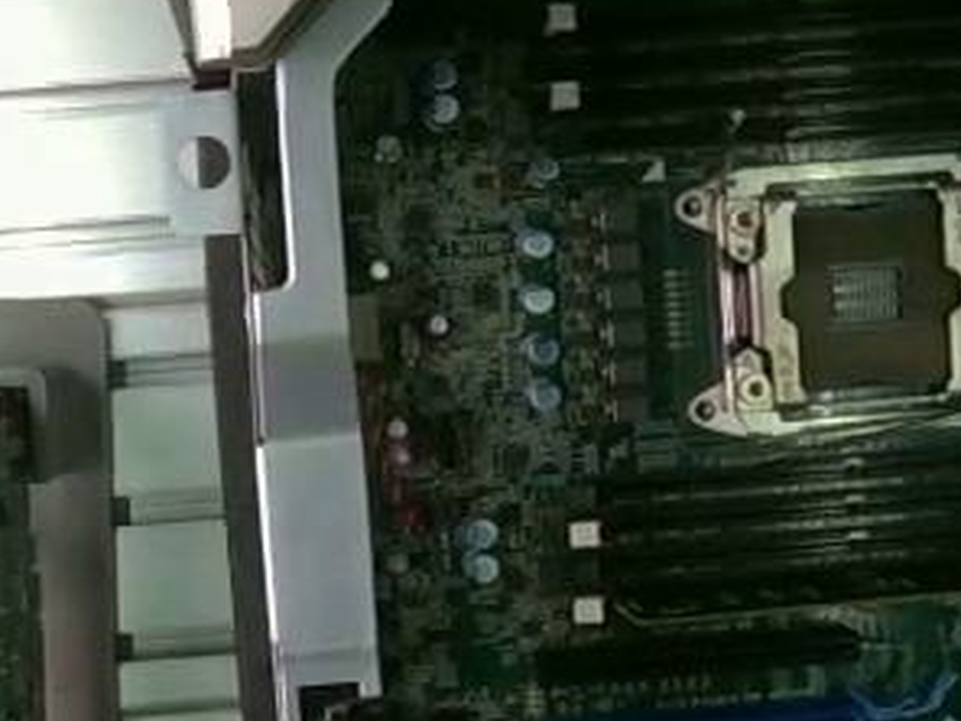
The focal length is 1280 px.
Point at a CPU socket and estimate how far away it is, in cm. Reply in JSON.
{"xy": [868, 271], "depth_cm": 34.9}
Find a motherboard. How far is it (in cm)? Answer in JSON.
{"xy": [861, 345], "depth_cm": 34.9}
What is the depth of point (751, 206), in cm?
34.8
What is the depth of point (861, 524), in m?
0.352
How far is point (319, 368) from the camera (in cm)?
21.1
